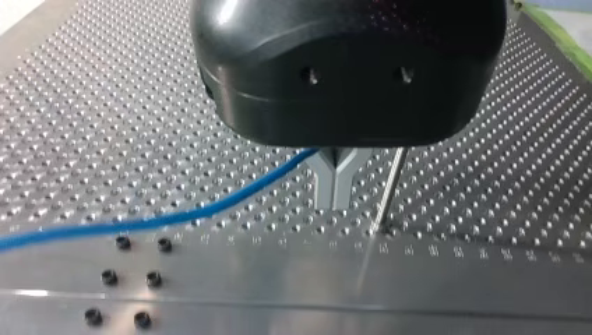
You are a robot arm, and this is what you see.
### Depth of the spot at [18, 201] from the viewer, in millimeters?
Approx. 337 millimeters.

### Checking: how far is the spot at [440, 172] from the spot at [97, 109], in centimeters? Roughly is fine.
Approx. 35 centimeters.

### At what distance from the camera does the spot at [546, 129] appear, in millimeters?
Approx. 488 millimeters.

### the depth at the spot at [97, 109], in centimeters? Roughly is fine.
Approx. 44 centimeters.

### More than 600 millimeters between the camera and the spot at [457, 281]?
No.

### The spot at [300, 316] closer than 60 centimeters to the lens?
Yes.

